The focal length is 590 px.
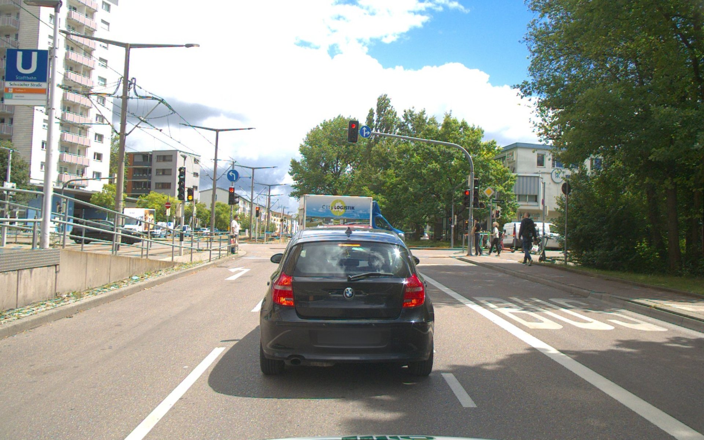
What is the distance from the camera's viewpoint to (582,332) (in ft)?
28.6

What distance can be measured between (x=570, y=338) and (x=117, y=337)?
599 cm

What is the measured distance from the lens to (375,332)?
5.19 metres

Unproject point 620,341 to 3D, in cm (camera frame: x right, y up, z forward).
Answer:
(349, -159, 787)

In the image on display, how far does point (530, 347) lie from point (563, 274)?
35.6 feet

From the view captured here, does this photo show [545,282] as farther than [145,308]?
Yes

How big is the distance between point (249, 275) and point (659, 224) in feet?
45.9

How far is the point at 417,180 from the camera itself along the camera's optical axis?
212ft

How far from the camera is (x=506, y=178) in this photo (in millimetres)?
58882

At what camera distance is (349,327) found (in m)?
5.20

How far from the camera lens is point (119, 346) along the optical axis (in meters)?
7.10

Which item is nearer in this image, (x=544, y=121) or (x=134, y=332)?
(x=134, y=332)

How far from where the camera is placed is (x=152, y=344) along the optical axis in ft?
23.7

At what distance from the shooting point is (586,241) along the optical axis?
2203 cm

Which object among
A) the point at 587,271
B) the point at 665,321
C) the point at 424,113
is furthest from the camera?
the point at 424,113

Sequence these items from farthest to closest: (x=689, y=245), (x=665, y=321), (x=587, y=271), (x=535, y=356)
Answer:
(x=689, y=245) → (x=587, y=271) → (x=665, y=321) → (x=535, y=356)

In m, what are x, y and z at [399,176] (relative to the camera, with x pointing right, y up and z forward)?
(4.84, 4.37, 68.24)

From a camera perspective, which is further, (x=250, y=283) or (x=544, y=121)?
(x=544, y=121)

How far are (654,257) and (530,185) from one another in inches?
1696

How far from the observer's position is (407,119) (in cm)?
7207

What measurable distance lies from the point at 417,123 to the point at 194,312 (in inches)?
2426

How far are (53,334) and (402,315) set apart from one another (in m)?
5.18

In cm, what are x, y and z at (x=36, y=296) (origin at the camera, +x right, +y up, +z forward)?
(-504, -119, 930)
